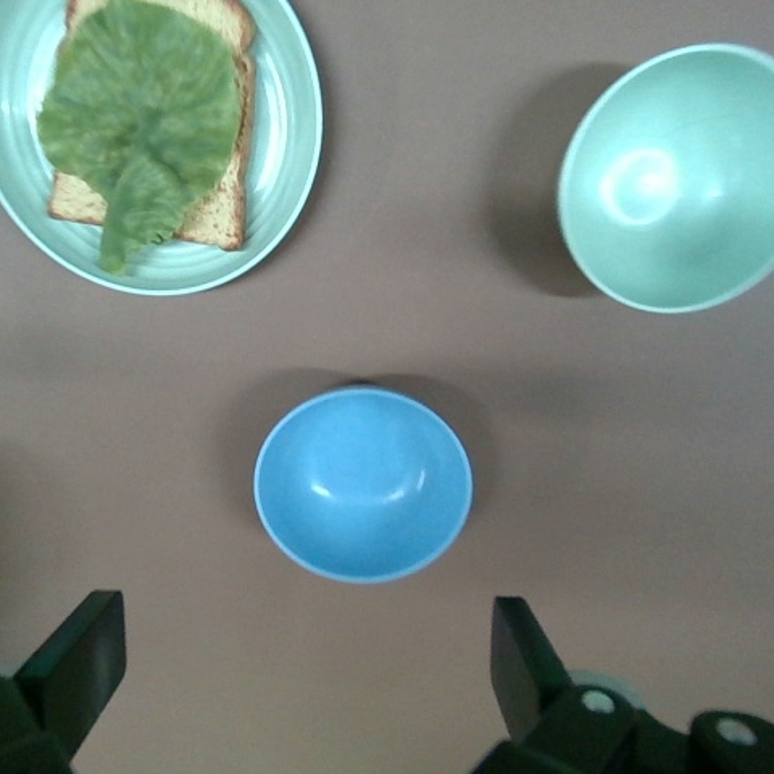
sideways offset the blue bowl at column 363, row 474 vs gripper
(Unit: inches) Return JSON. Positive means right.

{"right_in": 0.8}

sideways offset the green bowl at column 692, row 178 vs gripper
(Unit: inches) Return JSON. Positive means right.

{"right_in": 8.4}

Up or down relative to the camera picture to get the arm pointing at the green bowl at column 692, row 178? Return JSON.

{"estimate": "up"}

